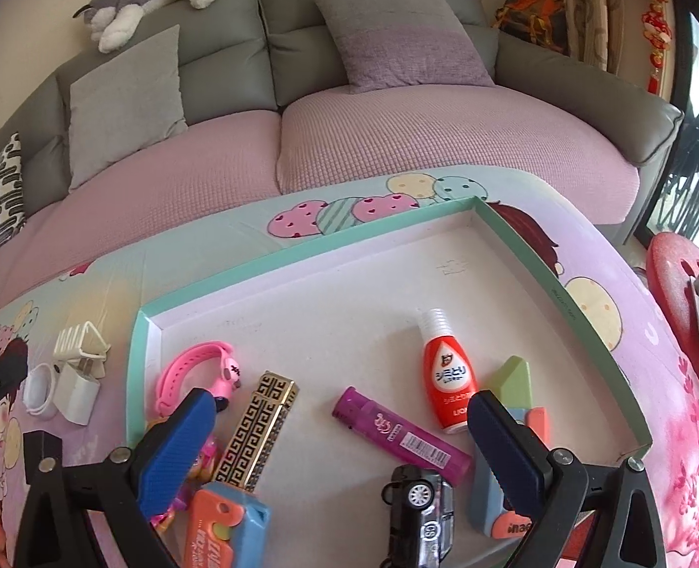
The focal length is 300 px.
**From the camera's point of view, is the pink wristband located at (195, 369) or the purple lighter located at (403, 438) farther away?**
The pink wristband is further.

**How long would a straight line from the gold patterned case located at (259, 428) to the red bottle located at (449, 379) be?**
About 4.1 inches apart.

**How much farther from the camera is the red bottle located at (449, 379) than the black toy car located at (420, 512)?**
By about 1.9 inches.

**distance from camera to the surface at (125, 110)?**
The camera is 20.5 inches from the surface at (125, 110).

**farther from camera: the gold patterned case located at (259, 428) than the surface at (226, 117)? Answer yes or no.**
no

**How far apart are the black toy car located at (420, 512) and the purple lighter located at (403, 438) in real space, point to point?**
Roughly 1.7 inches in a straight line.

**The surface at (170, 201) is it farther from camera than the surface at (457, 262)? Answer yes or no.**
yes

